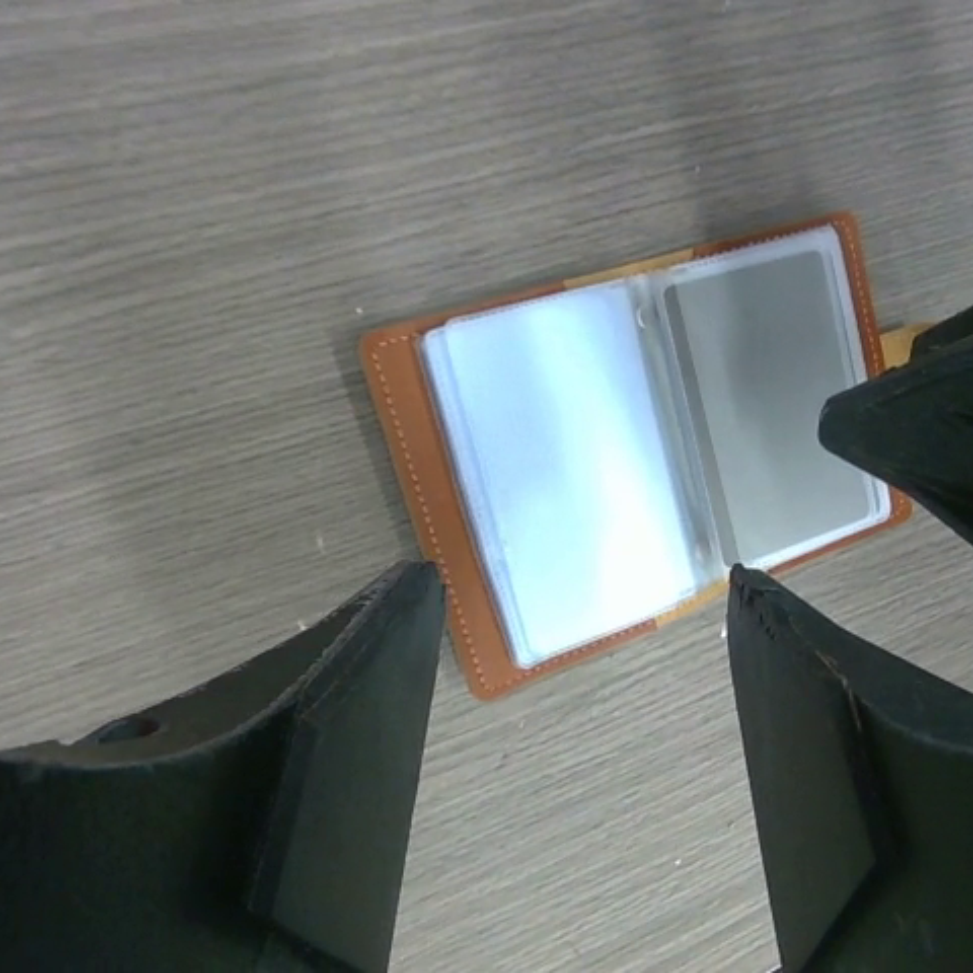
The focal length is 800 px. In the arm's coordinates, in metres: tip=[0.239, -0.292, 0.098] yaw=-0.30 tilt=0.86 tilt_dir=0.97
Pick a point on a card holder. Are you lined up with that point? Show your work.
Card holder: at (605, 434)
Going straight down, the gripper lands at: (497, 540)
Gap right in the picture ≈ 0.030 m
Gap up in the picture ≈ 0.028 m
Picture right, in the arm's axes = (cos(yaw), sin(yaw)) = (cos(-0.30), sin(-0.30)) = (0.955, -0.296)
Picture up, in the arm's axes = (-sin(yaw), cos(yaw)) = (0.296, 0.955)
Move = gap right × picture right + gap up × picture up = 0.030 × (0.955, -0.296) + 0.028 × (0.296, 0.955) = (0.037, 0.018) m
Goal = tip + move = (0.239, -0.292) + (0.037, 0.018) = (0.276, -0.274) m
Distance to move = √(0.037² + 0.018²) = 0.041 m
Lined up (within 0.02 m)? 0.041 ≥ 0.02, so no
